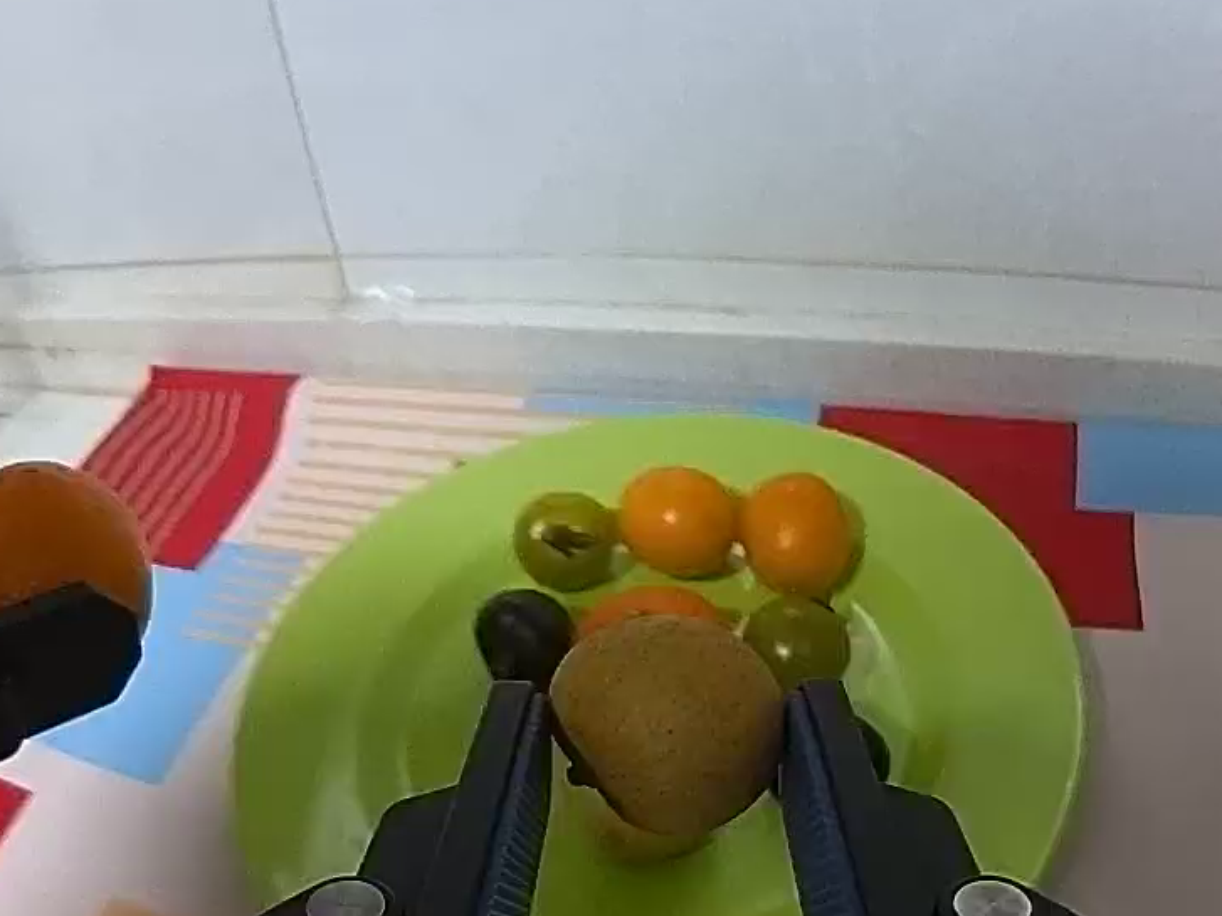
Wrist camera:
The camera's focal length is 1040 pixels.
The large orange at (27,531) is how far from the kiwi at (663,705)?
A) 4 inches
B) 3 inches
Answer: A
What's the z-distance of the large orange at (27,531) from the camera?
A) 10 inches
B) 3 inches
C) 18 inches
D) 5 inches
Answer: D
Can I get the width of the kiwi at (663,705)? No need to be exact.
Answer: 1 inch
